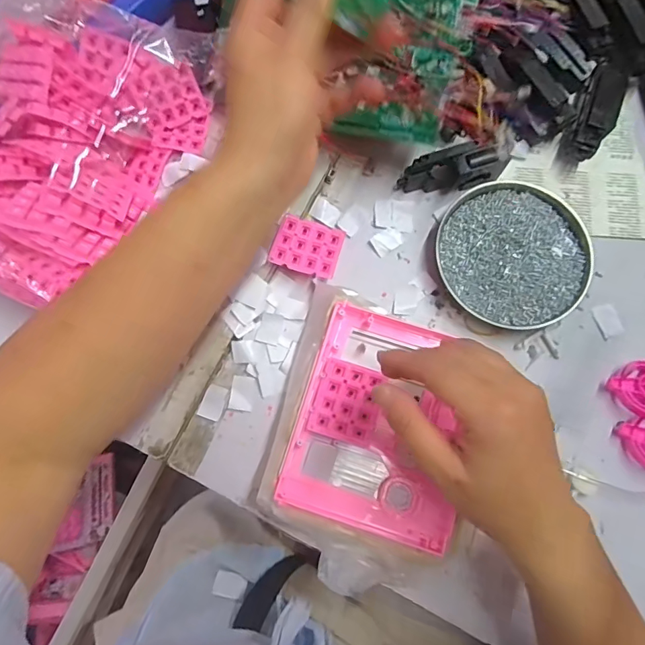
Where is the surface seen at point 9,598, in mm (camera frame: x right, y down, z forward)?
(-147, 130, 208)

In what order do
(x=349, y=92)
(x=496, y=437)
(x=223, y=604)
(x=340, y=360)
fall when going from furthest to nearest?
(x=223, y=604), (x=340, y=360), (x=349, y=92), (x=496, y=437)

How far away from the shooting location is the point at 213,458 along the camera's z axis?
38.1cm

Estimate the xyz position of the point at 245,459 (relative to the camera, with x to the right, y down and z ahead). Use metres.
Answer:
(-0.066, 0.118, 0.381)

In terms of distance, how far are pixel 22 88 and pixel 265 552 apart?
1.545 feet

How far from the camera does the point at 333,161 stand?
0.43 metres

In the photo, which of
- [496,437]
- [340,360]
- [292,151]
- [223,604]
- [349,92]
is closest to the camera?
[496,437]

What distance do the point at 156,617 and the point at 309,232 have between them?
0.36 metres

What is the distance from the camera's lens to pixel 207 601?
15.89 inches

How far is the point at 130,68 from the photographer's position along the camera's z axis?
1.332 feet

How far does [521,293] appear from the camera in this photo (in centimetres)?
39.5

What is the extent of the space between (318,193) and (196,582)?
38.7 centimetres

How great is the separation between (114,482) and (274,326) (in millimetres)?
500

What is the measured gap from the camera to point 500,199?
412 mm

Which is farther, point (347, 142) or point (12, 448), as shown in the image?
point (347, 142)

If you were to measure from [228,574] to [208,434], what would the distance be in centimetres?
14.7

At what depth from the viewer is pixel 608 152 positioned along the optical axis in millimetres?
439

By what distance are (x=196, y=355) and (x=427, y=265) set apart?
227mm

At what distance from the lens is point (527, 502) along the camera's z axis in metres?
0.23

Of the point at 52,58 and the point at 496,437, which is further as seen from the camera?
the point at 52,58

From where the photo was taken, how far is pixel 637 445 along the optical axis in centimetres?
37.2

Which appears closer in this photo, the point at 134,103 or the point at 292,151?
the point at 292,151

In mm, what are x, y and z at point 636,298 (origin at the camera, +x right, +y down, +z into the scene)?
(291, -22, 411)
